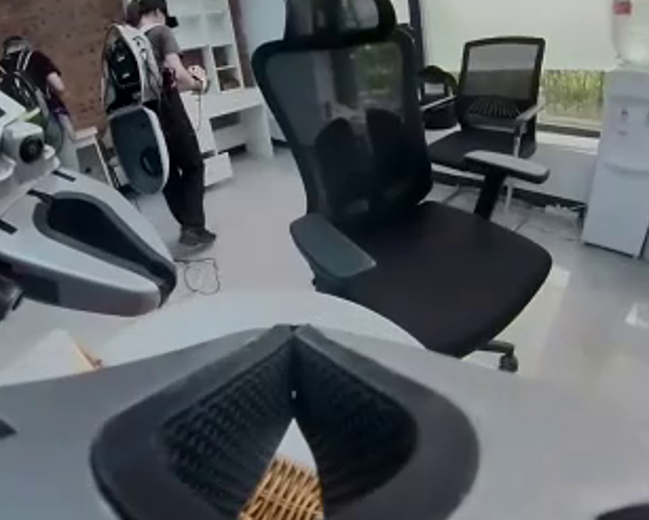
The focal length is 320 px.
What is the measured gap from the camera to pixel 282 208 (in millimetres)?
2265

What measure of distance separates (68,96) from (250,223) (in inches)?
87.80

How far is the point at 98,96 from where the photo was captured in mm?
2334

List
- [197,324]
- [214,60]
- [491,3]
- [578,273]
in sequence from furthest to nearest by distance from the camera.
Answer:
1. [214,60]
2. [491,3]
3. [578,273]
4. [197,324]

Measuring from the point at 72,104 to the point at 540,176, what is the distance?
3498 mm

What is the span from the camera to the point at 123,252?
0.187 metres

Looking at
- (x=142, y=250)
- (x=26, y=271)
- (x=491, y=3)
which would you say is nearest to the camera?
(x=26, y=271)

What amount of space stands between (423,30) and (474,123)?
952 millimetres

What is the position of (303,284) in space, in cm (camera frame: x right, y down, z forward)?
(-10.2, 12.2, 160.0)

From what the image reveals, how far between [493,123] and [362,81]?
3.782 feet

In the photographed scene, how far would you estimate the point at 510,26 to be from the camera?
1.562 m

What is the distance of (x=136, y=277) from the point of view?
0.163m

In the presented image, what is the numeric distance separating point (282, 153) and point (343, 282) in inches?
119.93

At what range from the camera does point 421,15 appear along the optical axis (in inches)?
73.49

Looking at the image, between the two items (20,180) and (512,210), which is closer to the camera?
(20,180)

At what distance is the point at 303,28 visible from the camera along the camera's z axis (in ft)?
2.281

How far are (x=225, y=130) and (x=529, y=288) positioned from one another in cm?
339.4

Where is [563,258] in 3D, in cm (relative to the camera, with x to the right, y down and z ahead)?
(120.5, 5.6, 146.1)

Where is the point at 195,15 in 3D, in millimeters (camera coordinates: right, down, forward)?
(-1278, -2356, 2356)

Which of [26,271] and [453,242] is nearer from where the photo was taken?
[26,271]

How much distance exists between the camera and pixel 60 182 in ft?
0.563

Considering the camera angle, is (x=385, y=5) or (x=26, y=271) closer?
(x=26, y=271)

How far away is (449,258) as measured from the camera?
2.767 ft
